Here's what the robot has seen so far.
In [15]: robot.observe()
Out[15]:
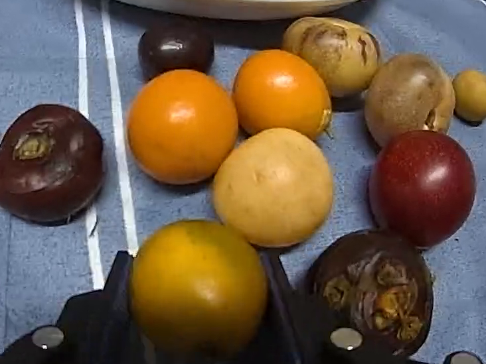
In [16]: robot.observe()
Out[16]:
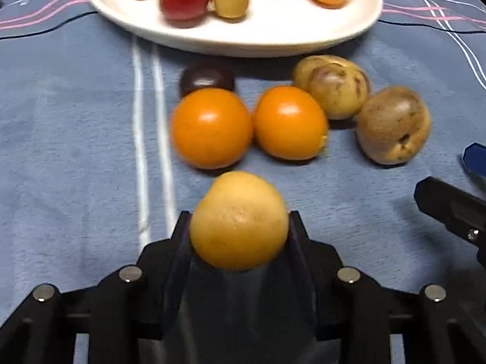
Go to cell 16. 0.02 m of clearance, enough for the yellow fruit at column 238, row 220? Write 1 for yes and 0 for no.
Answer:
0
